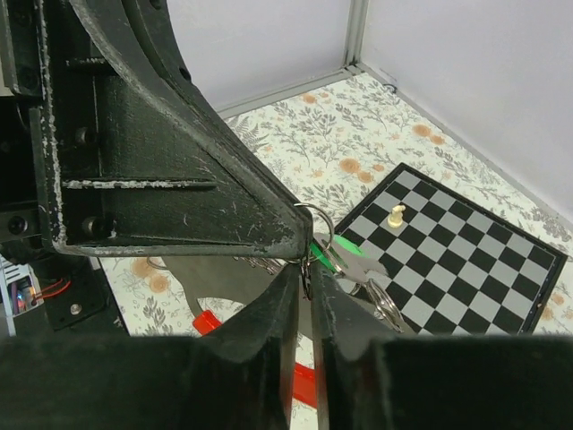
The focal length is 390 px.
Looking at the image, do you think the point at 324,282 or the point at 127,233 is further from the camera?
the point at 127,233

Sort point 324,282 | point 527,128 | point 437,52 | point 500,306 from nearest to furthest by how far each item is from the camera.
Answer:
point 324,282
point 500,306
point 527,128
point 437,52

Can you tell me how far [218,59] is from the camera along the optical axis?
83.0 centimetres

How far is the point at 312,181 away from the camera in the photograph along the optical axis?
71.1cm

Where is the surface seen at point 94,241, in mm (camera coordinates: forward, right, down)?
(136, -66, 9)

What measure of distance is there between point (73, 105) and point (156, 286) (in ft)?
1.571

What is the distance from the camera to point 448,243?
1.981ft

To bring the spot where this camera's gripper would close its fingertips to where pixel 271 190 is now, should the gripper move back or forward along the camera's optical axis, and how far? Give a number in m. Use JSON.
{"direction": "back", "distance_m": 0.023}

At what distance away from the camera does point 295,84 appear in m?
0.943

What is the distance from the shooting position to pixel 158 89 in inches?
5.00

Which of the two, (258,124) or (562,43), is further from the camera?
(258,124)

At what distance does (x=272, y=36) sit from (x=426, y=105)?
0.378m

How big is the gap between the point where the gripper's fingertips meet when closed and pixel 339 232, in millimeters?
471

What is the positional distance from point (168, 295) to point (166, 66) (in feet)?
1.547

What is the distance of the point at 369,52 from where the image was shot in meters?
0.965

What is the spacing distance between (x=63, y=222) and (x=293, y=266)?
0.077 metres

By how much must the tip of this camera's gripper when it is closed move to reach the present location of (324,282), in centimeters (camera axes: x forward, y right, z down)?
(-2.8, 0.5, 0.1)

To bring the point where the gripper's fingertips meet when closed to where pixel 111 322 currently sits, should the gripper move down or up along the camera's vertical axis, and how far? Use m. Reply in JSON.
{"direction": "down", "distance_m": 0.126}

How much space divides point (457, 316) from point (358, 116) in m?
0.480

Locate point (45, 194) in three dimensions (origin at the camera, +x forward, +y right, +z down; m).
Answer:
(0.130, -0.078, -0.007)

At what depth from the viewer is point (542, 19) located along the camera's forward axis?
589 mm

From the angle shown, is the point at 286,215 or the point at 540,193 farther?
the point at 540,193

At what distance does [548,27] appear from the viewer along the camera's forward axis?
1.920 feet

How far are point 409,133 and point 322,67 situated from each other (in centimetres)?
32.6

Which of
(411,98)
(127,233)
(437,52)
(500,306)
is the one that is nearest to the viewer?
(127,233)

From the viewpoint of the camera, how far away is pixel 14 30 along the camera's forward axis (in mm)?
117

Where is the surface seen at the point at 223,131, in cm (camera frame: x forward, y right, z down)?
(13.9, -2.2, -3.0)
